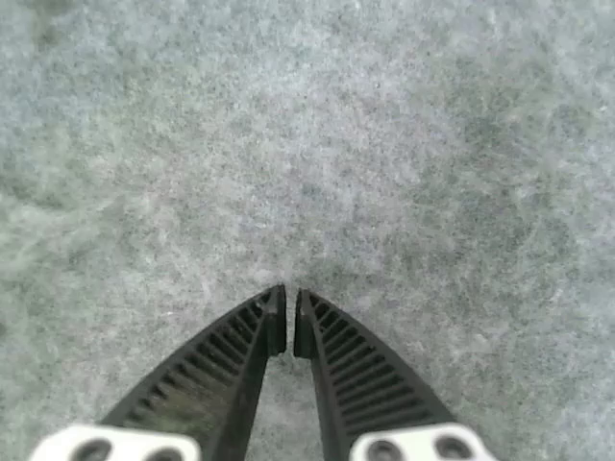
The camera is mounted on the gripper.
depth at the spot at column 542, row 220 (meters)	0.153
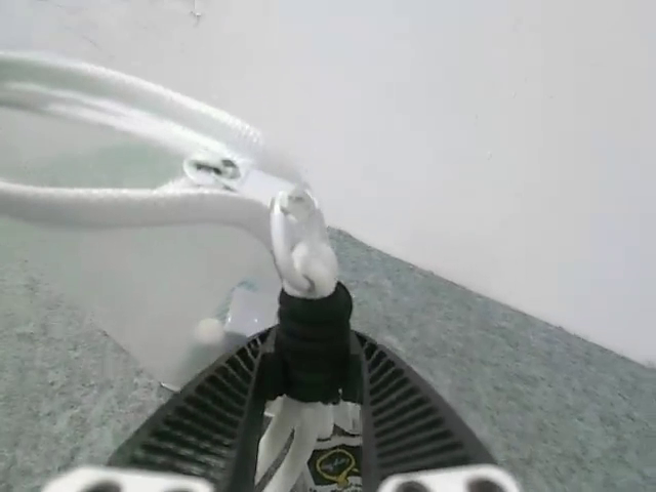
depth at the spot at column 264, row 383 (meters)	0.115
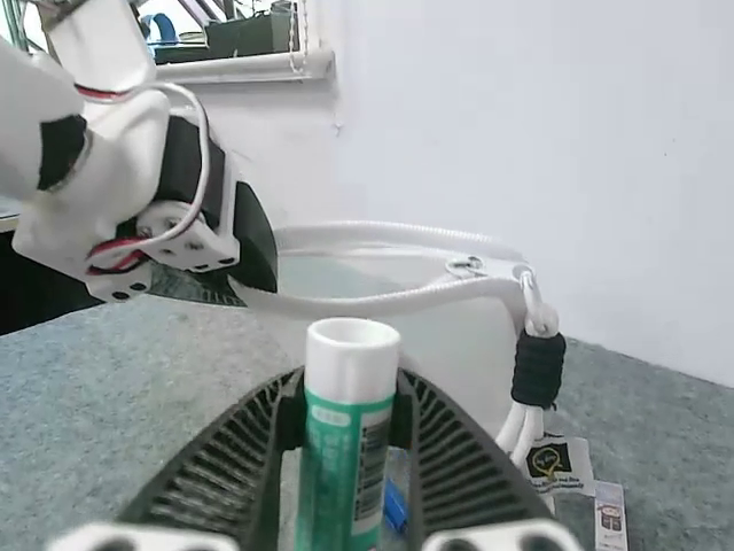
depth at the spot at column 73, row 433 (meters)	0.377
